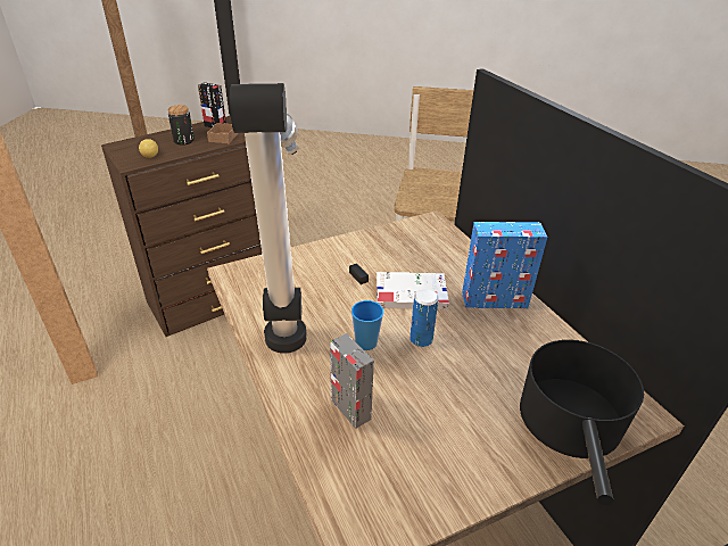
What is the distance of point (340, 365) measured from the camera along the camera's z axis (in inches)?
40.12

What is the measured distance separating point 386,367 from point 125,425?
49.43 inches

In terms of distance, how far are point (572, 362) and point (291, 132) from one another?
84.2 cm

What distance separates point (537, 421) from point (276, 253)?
0.588m

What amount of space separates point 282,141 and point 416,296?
1.727 feet

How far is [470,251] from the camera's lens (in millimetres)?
1320

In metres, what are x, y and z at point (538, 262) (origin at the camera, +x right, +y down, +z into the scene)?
(0.403, -0.025, 1.282)

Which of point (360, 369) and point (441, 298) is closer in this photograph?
point (360, 369)

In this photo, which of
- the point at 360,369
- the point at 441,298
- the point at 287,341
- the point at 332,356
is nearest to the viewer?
the point at 360,369

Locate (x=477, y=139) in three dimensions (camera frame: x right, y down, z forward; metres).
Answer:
(0.327, -0.387, 1.596)

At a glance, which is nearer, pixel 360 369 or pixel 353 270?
pixel 360 369

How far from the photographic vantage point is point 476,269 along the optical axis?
4.239ft

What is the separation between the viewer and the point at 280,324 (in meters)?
1.196

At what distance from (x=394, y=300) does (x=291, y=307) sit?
0.295 meters

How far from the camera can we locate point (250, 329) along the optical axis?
4.217ft

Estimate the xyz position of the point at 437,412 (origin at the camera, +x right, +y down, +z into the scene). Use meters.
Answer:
(0.147, 0.281, 1.108)

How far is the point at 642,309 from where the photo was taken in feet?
4.017

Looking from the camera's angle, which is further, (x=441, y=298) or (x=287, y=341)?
(x=441, y=298)

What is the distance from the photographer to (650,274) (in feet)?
3.878

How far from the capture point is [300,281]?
1.435 m

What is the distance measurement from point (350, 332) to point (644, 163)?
71.3 centimetres

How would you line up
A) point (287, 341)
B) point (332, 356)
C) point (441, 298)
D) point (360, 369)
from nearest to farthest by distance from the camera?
point (360, 369) < point (332, 356) < point (287, 341) < point (441, 298)

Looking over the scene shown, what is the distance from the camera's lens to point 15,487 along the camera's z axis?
175.9cm
